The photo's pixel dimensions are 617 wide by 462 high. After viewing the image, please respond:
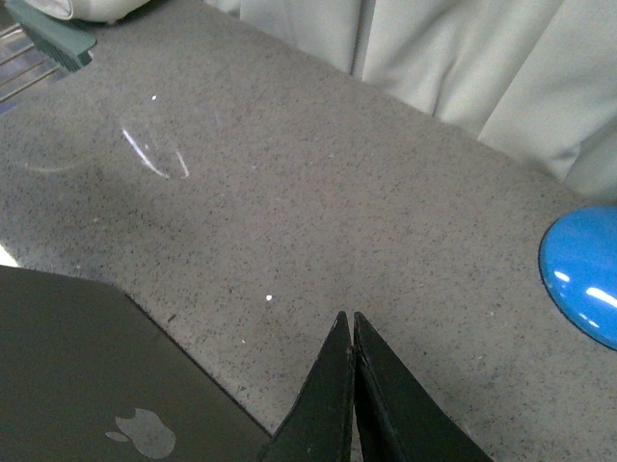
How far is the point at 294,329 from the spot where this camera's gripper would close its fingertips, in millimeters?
218

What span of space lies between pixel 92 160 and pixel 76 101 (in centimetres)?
10.7

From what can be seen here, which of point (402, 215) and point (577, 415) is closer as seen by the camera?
point (577, 415)

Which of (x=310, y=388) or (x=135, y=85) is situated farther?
(x=135, y=85)

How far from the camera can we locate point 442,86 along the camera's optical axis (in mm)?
424

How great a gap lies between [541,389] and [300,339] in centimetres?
18.5

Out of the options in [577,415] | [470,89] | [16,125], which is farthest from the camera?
[16,125]

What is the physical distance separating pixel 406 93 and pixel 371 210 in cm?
16.9

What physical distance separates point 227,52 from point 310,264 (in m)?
0.333

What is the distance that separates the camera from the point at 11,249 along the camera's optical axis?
35.5cm

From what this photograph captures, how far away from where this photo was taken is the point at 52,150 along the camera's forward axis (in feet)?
1.373

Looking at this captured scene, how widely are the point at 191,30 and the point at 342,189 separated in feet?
1.130

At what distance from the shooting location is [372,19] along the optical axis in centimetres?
41.4

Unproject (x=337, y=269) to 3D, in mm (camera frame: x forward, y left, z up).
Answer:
(338, -25, -30)

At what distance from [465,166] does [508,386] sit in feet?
0.708

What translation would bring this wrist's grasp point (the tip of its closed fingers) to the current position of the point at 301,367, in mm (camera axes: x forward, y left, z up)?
(195, 14, -79)

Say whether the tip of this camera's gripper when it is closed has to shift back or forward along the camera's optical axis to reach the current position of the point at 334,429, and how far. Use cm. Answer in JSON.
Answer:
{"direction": "back", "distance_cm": 3.9}

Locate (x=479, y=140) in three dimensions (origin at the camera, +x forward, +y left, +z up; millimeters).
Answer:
(414, -185, 104)

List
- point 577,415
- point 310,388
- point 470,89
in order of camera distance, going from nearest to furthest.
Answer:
point 310,388
point 577,415
point 470,89

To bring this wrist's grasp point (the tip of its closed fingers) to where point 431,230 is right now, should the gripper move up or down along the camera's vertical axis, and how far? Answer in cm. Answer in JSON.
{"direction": "up", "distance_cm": 2.8}

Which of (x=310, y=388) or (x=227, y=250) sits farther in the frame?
(x=227, y=250)

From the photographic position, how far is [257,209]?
373 mm

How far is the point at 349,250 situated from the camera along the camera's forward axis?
1.140 ft

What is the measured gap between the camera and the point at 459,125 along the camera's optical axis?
426 mm

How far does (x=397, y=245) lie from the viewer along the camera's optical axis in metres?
0.350

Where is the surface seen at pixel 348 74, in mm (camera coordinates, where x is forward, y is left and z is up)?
(475, -49, 201)

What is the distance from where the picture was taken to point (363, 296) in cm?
32.4
